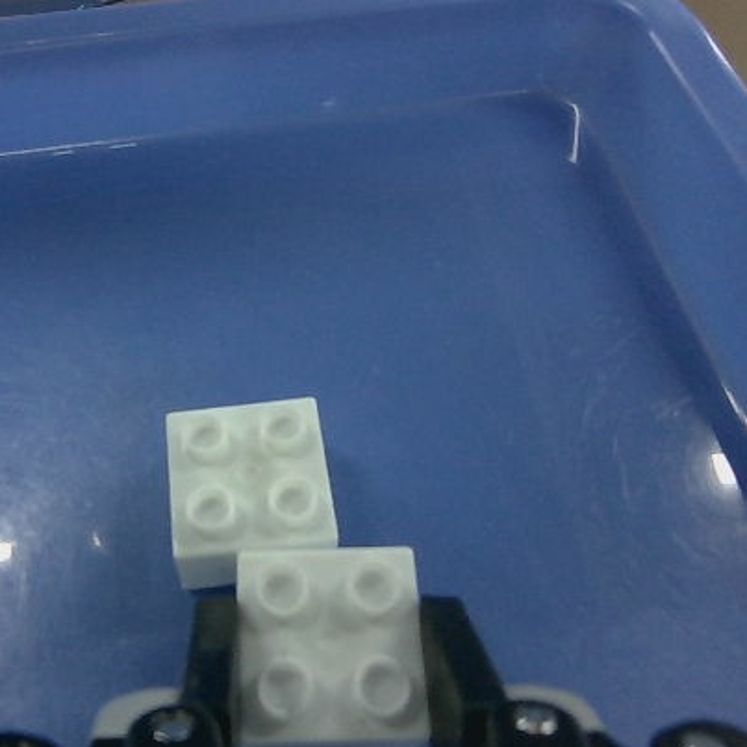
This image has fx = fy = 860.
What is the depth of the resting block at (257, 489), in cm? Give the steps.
Physical span ≈ 3.2 cm
Endpoints: (171, 502), (329, 479)
Apparent span = √((329 − 171)² + (502 − 479)²) = 160 px
Depth = focal length × physical span ÷ apparent span = 860 × 3.2 ÷ 160 = 17.2 cm
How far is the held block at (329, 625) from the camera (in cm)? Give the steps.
Physical span ≈ 3.2 cm
Endpoints: (328, 548), (332, 746)
Apparent span = √((332 − 328)² + (746 − 548)²) = 198 px
Depth = focal length × physical span ÷ apparent span = 860 × 3.2 ÷ 198 = 13.9 cm
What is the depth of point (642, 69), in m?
0.23
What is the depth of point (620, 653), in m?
0.17
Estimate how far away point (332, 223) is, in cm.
23.3
